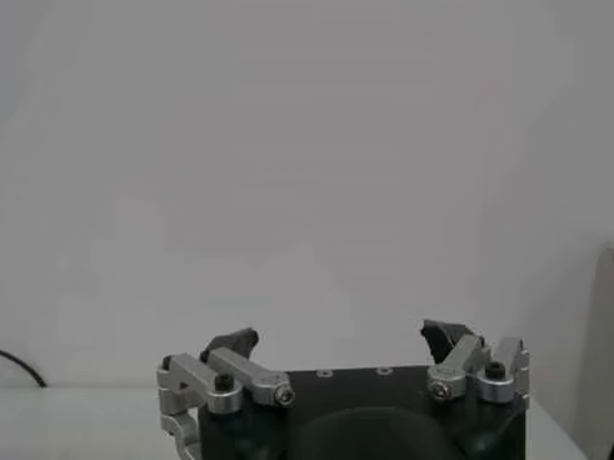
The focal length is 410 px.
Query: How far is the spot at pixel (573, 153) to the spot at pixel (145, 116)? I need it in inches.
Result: Around 22.3 in, point to point.
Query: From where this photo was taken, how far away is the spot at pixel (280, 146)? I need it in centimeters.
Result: 55.1 cm from the camera.
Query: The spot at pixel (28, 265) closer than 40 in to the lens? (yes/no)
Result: yes
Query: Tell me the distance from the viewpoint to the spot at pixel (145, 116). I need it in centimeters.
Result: Roughly 55.9 cm.
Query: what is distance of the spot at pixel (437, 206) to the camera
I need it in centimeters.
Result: The spot at pixel (437, 206) sits about 54.8 cm away.
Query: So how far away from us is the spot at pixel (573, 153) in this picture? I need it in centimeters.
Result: The camera is 52.3 cm from the spot at pixel (573, 153).
